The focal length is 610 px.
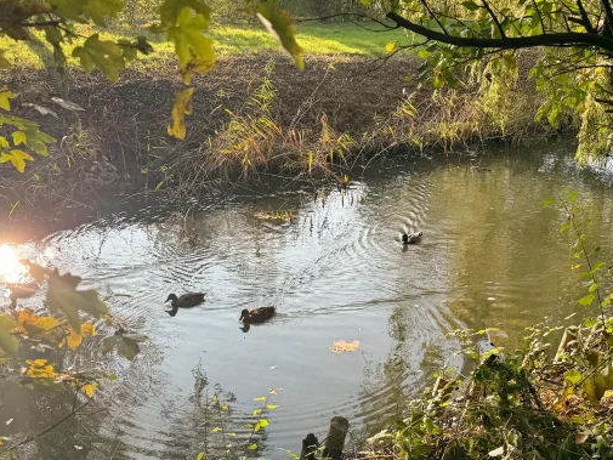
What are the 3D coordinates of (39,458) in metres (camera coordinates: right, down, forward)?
(-1.76, 1.50, 4.05)

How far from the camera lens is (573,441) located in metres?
2.34

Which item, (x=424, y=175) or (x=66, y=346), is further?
(x=424, y=175)

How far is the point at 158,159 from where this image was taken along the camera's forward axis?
432 inches

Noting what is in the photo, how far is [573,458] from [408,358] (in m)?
2.75

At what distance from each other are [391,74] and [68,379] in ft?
44.8

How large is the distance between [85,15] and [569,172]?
10781 mm

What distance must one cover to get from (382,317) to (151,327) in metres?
2.21

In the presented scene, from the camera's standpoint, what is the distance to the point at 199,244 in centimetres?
809

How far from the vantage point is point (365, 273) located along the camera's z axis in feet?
22.5

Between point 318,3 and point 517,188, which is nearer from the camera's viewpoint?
point 517,188

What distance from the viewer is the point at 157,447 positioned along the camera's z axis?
4.13m

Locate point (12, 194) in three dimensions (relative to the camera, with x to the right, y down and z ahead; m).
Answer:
(-4.52, -0.54, 9.50)

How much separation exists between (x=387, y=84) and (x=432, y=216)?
6.27m

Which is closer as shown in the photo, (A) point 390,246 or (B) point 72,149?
(A) point 390,246

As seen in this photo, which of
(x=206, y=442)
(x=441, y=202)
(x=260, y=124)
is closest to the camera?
(x=206, y=442)

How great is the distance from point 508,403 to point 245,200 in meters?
7.63

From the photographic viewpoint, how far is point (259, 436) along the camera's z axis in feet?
13.8

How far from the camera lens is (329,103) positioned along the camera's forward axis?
12497 mm

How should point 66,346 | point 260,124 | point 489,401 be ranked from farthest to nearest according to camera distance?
point 260,124 → point 66,346 → point 489,401

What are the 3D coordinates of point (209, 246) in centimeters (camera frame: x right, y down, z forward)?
(-126, 22, 799)

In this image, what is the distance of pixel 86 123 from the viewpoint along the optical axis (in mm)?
11098

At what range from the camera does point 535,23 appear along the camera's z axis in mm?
2280
